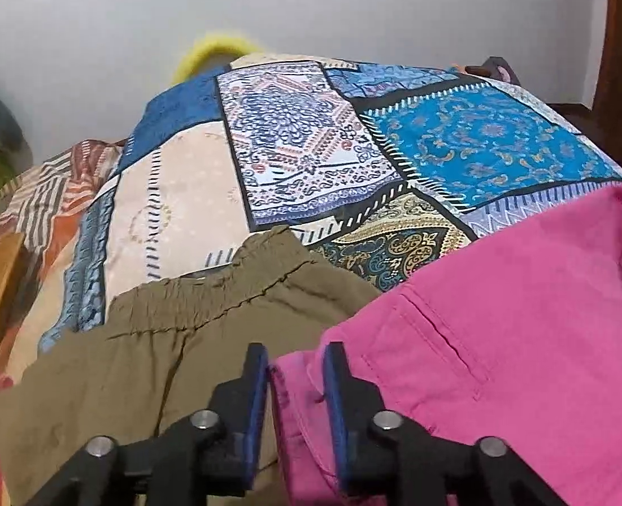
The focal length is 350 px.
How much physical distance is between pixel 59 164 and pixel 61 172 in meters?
0.039

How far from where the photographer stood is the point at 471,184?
0.950 feet

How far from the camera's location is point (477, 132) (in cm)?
35.3

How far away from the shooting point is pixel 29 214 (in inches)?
21.88

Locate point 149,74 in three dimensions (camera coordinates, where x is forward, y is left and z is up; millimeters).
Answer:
(1083, 599, 680)

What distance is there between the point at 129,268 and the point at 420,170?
316mm

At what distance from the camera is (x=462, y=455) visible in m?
0.064

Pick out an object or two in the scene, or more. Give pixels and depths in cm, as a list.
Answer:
- patchwork bedspread (482, 151): 32.2 cm

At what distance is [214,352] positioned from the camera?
22.2 cm

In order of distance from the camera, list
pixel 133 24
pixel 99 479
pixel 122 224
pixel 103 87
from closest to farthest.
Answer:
pixel 99 479 → pixel 122 224 → pixel 133 24 → pixel 103 87

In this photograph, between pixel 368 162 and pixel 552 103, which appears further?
pixel 552 103

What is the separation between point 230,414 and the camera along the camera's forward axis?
8.0 centimetres

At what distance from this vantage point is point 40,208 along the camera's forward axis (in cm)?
57.1

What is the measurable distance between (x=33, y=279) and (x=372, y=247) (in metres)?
0.586

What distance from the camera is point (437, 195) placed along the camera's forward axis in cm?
28.6

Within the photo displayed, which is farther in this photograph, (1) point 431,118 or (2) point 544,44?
(2) point 544,44

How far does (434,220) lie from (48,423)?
0.336 metres

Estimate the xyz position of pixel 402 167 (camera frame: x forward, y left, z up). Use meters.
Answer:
(0.363, -0.100, 0.094)
